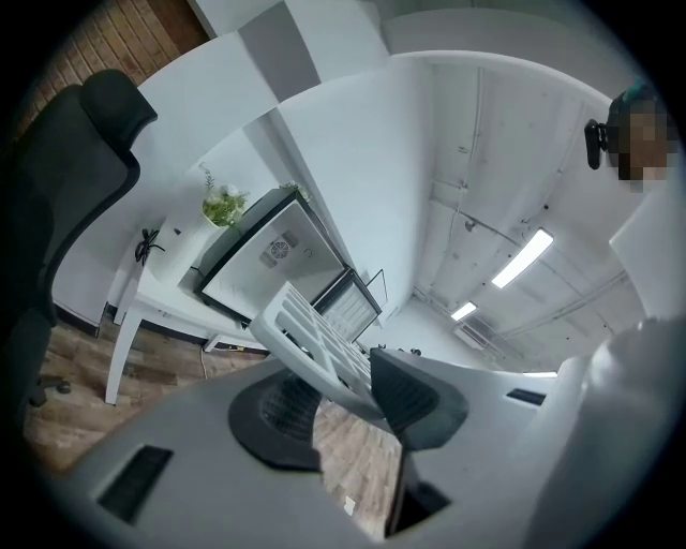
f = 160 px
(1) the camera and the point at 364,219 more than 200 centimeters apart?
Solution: Nope.
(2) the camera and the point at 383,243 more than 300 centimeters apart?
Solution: Nope.
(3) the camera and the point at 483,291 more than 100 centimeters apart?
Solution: Yep.
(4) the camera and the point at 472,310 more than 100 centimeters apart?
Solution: Yep.
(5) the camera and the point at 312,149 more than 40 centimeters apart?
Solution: Yep.
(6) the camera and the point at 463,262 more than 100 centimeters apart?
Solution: Yep.
